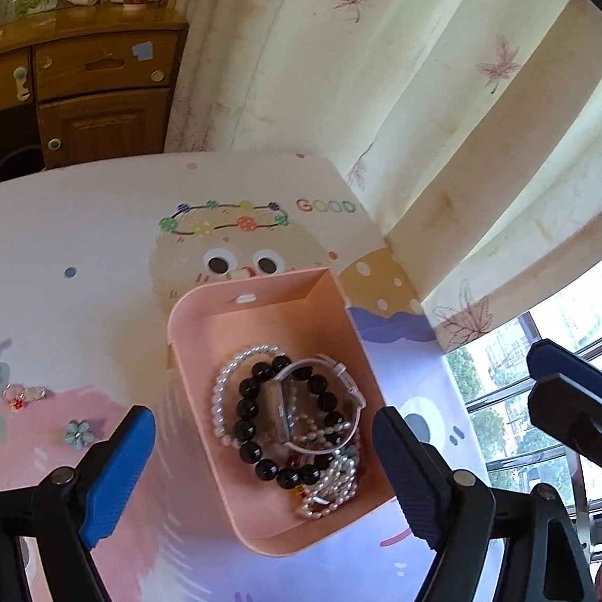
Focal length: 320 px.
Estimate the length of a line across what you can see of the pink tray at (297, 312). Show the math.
Real size ≈ 12.8 cm
Opposite edges: (200, 436), (373, 375)
Size in the image = sqrt((373 - 200)^2 + (436 - 375)^2) = 183 px
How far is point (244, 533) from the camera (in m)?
0.19
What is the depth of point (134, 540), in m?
0.17
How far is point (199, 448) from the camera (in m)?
0.21
